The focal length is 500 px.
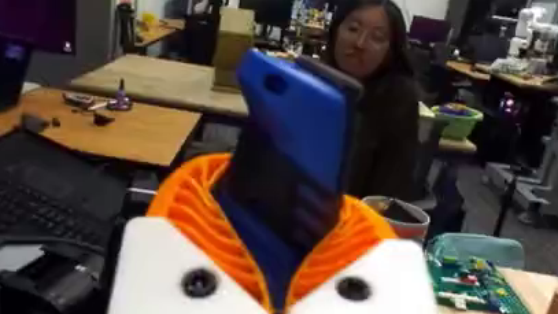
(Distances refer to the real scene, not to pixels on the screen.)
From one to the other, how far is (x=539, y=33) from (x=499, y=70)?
0.583 m

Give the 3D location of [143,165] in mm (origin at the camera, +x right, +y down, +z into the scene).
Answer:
(-386, 23, 1412)

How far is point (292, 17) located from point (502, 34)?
92.79 inches

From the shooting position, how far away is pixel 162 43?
4673 millimetres

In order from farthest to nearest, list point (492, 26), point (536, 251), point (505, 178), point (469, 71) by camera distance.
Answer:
point (492, 26) > point (469, 71) > point (505, 178) > point (536, 251)

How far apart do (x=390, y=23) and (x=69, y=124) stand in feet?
3.425

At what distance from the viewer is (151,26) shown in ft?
15.942

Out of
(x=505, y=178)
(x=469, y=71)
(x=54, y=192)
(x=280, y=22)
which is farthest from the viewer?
(x=280, y=22)

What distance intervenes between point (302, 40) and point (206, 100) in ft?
10.801

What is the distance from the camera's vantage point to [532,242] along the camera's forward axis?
11.174ft

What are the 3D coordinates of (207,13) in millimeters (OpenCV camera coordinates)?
(-762, -1538, 5303)

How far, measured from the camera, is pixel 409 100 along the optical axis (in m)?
1.381

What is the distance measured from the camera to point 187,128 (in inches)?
69.78

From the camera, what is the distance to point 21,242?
0.401 meters

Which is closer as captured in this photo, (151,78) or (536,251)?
(151,78)

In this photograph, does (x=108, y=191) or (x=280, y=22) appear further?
(x=280, y=22)

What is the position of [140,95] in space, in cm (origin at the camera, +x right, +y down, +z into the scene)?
(-60.3, -26.9, 215.9)

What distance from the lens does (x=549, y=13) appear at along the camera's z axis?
18.818ft

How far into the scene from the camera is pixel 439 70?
520.6cm

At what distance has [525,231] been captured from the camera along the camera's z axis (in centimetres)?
357.5

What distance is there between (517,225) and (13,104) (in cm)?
334.7

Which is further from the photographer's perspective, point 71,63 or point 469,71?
point 469,71

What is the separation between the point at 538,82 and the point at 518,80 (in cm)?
15.8
